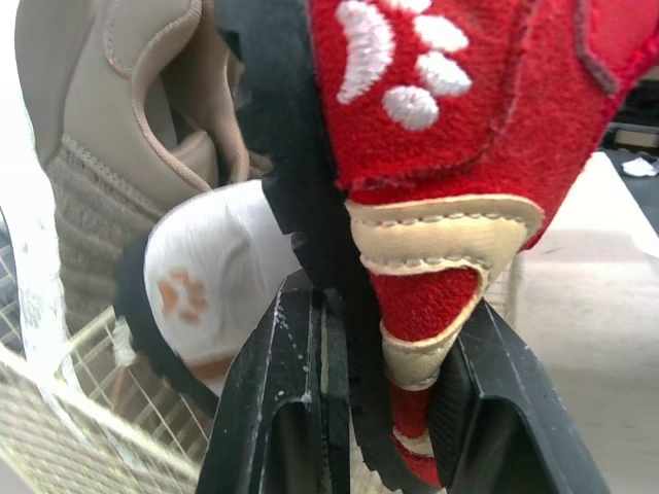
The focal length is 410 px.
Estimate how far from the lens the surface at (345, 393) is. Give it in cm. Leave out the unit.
6.3
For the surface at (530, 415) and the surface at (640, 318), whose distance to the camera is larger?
surface at (640, 318)
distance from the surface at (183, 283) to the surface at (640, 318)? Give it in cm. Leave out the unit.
38.1
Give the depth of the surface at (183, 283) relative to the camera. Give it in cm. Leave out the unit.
12.3
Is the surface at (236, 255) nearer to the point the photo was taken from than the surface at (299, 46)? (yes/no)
no
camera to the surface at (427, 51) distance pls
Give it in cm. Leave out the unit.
5.0
